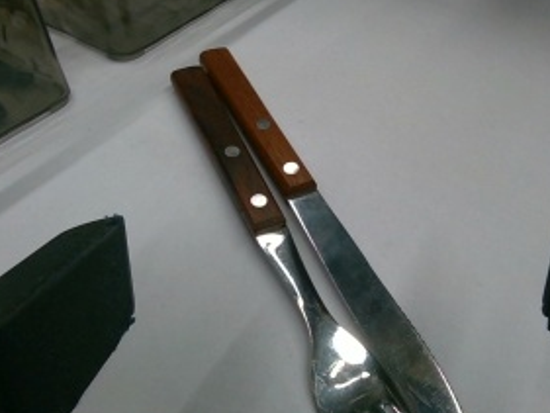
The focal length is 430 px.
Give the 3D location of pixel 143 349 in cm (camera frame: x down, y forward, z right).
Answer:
(4.2, 12.7, -3.8)

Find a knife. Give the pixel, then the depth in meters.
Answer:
[345, 271], 0.141 meters

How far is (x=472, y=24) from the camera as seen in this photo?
0.861ft

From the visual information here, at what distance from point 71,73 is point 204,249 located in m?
0.123

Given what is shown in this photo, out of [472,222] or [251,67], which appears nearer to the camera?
[472,222]

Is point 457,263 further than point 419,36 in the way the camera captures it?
No

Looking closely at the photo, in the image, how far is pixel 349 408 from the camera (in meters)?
0.117

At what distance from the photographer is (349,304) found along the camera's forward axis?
0.436 feet

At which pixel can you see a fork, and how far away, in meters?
(276, 253), 0.144 meters

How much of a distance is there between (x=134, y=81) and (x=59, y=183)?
0.067m

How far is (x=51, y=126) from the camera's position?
0.608 feet

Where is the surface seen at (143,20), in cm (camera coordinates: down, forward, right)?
(-9.1, 21.0, -6.4)

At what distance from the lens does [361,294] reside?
0.135 meters

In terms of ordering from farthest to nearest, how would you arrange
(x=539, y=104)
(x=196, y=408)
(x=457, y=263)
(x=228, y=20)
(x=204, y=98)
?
(x=228, y=20) → (x=539, y=104) → (x=204, y=98) → (x=457, y=263) → (x=196, y=408)

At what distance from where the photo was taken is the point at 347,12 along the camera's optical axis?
0.861 feet

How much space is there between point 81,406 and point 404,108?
0.580 feet

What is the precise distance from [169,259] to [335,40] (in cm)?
16.4

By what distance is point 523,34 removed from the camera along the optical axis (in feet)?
0.850

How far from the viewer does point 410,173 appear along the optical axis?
177mm
